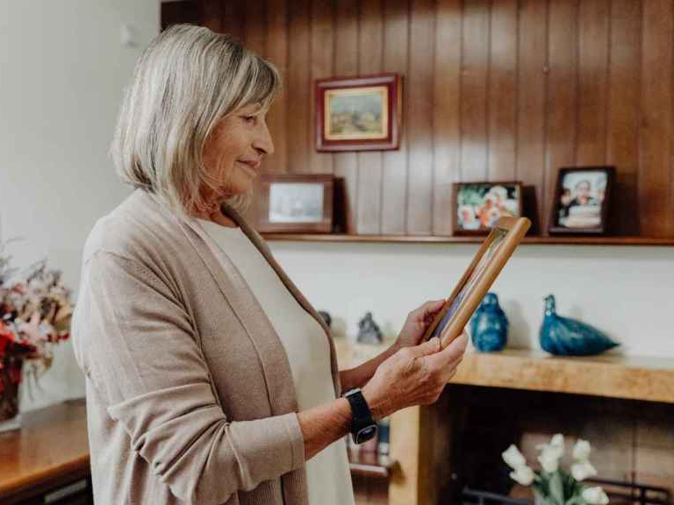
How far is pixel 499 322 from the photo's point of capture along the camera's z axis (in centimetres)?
237

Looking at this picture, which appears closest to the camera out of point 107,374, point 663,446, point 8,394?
point 107,374

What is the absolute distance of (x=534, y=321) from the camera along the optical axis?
2474mm

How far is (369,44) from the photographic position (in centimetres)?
267

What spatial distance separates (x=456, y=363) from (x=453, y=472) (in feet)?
5.58

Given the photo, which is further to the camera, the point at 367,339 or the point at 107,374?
the point at 367,339

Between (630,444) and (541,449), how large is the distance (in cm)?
29

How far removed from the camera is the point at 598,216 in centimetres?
228

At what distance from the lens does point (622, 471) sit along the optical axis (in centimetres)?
241

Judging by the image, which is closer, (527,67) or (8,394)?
(8,394)

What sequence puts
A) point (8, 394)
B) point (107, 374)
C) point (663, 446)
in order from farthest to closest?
point (663, 446) > point (8, 394) > point (107, 374)

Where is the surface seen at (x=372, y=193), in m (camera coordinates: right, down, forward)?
(0.13, -0.22, 2.68)

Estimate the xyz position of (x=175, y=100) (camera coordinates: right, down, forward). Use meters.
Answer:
(-0.24, -0.22, 1.02)

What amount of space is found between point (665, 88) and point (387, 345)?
1.24 m

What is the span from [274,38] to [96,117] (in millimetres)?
769

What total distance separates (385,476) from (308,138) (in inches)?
50.9

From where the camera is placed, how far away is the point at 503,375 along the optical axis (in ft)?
7.36

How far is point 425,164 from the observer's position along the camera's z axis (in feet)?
8.54

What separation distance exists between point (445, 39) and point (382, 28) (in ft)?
0.81

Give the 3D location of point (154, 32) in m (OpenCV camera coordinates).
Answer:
(-0.76, -0.92, 2.93)

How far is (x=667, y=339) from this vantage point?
232 cm

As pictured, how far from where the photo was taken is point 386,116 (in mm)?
2631

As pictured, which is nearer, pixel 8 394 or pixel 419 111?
pixel 8 394
